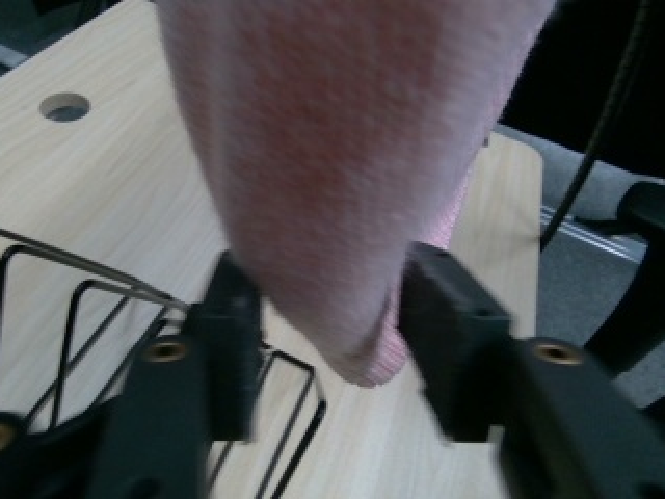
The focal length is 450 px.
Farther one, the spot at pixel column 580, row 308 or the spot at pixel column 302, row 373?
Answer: The spot at pixel column 580, row 308.
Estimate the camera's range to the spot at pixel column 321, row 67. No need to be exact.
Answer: 3 inches.
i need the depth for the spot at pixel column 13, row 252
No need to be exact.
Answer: 13 inches.
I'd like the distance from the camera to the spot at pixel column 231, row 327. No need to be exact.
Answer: 3 inches.
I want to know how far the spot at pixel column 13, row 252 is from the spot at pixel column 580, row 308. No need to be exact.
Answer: 58 inches.
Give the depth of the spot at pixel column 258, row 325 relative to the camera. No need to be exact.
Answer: 3 inches.
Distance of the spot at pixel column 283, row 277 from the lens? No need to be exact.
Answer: 3 inches.
